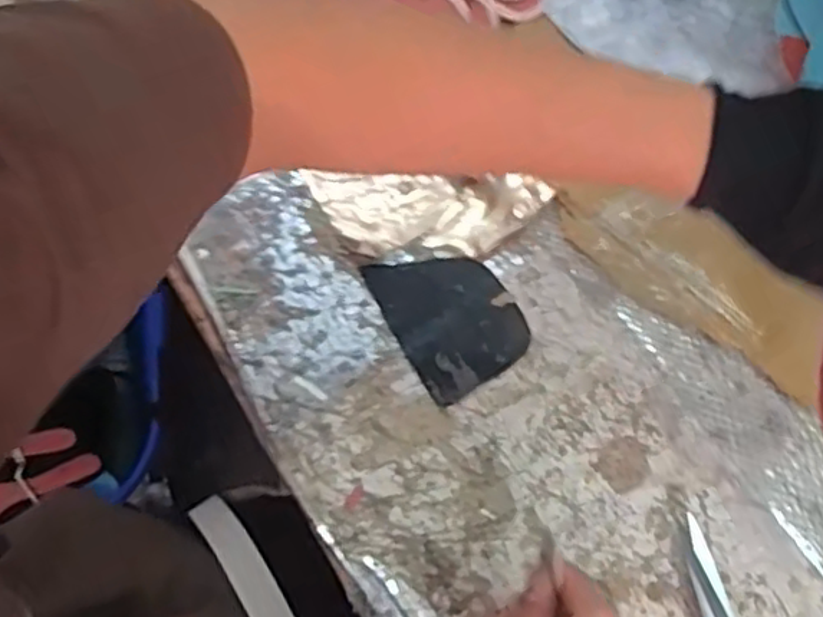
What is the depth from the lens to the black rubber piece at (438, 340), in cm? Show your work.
Opposite edges: (367, 263), (456, 404)
True size across the view ~ 11.0 cm
Apparent size = sqrt((456 - 367)**2 + (404 - 263)**2) = 167 px
Focal length ~ 800 px
Depth = focal length * true size / apparent size = 800 * 11.0 / 167 = 52.7 cm
